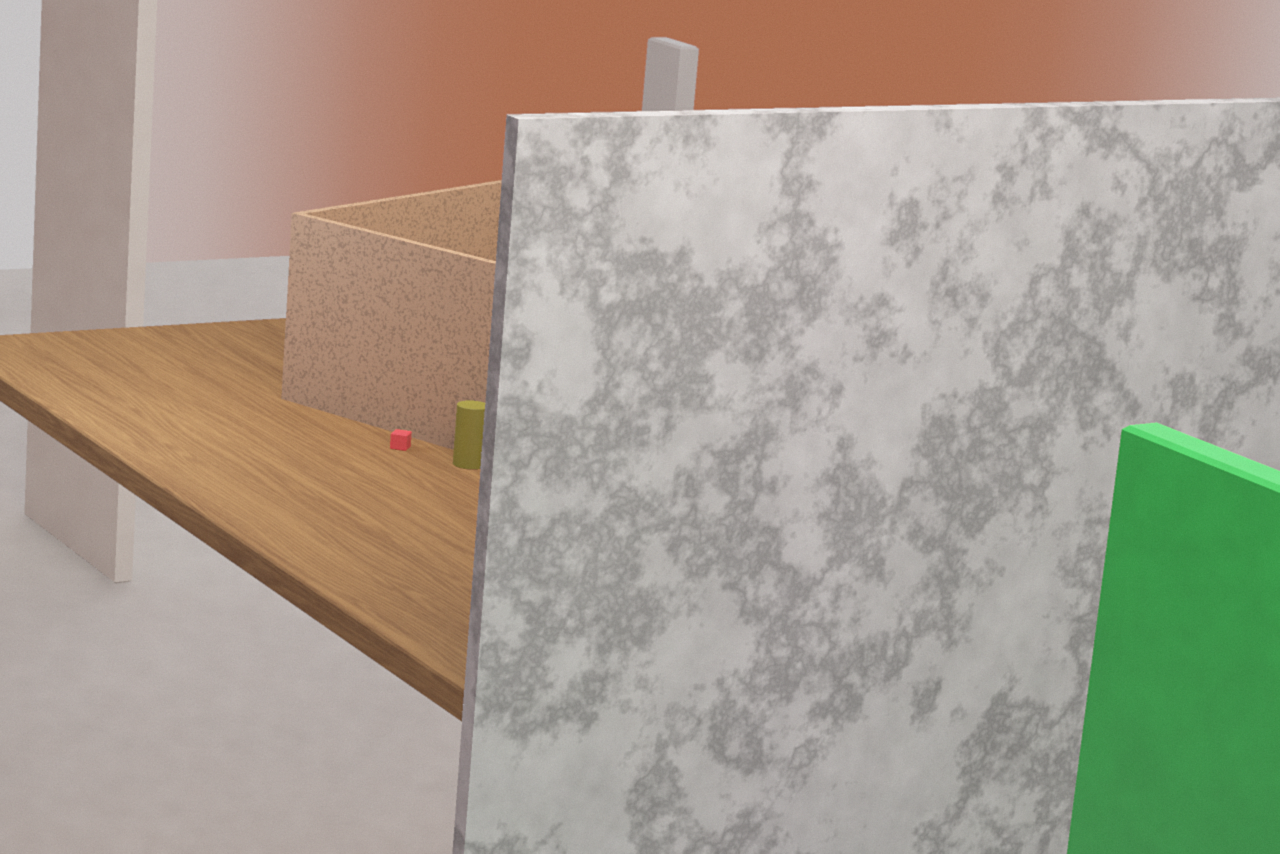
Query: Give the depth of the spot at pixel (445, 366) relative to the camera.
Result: 344 cm.
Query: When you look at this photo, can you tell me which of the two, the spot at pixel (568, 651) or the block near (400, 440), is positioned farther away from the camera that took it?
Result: My answer is the block near (400, 440).
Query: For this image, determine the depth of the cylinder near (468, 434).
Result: Approximately 337 cm.
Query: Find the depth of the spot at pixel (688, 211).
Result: It's roughly 266 cm from the lens.
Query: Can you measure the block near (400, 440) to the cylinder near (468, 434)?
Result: Somewhere around 10 cm.
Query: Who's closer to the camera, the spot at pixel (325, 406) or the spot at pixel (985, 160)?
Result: The spot at pixel (985, 160), by the look of it.
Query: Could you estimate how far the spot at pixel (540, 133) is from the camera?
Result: About 256 cm.
